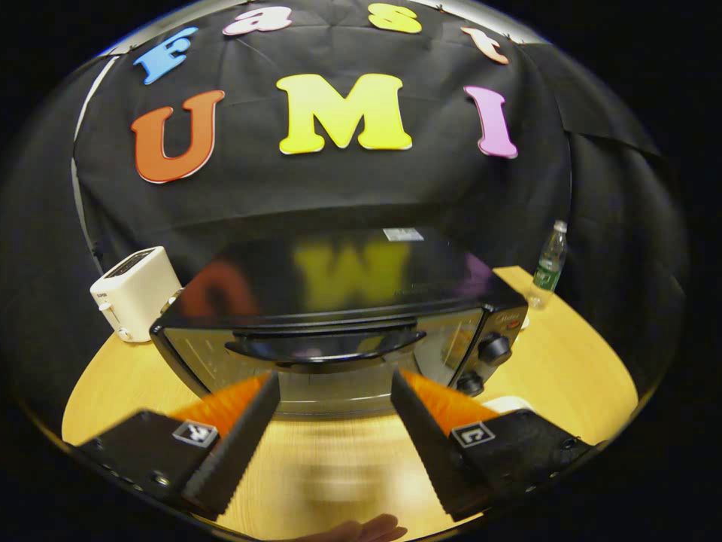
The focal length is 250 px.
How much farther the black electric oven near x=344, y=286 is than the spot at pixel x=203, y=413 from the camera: 11 centimetres.
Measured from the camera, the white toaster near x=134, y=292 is 28 centimetres away.
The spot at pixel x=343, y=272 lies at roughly 21 centimetres from the camera.
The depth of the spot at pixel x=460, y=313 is 16 centimetres.
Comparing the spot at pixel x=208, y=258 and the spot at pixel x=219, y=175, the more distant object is the spot at pixel x=208, y=258.
